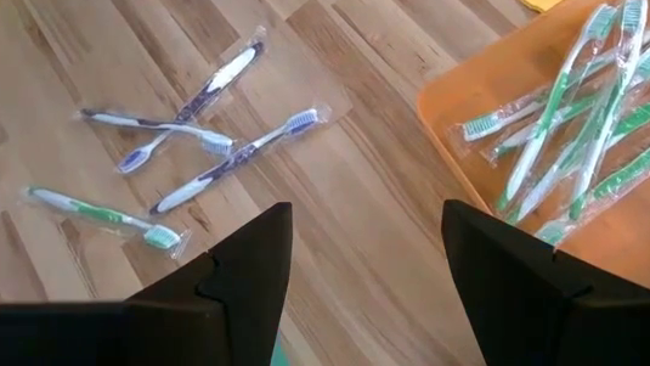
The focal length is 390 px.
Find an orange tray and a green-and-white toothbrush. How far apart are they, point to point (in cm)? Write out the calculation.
Orange tray: at (649, 240), depth ≈ 29.3 cm
Green-and-white toothbrush: at (598, 27), depth ≈ 30.6 cm
Gap across the image ≈ 16.7 cm
Depth gap = 30.6 - 29.3 = 1.3 cm
Total distance = √(gap across the image² + depth gap²) = √(16.7² + 1.3²) = 16.8 cm
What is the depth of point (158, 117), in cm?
39.8
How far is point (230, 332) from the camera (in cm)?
6.0
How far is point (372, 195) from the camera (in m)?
0.340
